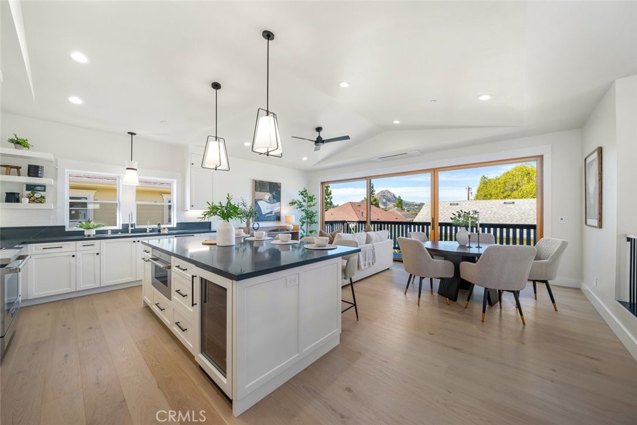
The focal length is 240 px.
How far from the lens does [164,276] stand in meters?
2.52

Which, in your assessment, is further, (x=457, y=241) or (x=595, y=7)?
(x=457, y=241)

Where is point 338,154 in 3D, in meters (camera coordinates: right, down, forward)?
(0.55, -1.58, 6.64)

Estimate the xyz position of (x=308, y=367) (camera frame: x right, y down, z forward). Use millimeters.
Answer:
(-84, 1271, 1990)

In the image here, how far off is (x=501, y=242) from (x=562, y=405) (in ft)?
13.4

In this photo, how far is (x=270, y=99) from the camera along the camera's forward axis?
378 cm

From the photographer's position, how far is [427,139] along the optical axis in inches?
197

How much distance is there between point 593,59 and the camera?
2271 mm

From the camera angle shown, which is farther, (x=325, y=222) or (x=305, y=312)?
(x=325, y=222)

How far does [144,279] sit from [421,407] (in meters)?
3.37

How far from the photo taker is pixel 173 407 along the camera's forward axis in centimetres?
158

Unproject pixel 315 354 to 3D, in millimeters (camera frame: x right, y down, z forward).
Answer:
(-29, 1210, 2068)

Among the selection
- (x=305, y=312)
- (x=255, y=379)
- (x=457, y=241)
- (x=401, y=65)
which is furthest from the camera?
(x=457, y=241)

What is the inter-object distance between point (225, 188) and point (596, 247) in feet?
21.6

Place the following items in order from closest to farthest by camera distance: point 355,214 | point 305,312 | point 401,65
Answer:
point 305,312 < point 401,65 < point 355,214

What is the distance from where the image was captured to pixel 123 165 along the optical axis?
4512 mm

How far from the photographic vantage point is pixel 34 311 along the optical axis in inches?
123

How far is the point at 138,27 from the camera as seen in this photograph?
2.30m

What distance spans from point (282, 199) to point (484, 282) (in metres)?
5.51

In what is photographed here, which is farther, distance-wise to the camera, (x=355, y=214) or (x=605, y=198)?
(x=355, y=214)

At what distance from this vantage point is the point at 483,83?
290cm

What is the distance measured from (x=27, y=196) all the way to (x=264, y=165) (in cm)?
442

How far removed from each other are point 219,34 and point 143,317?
327cm
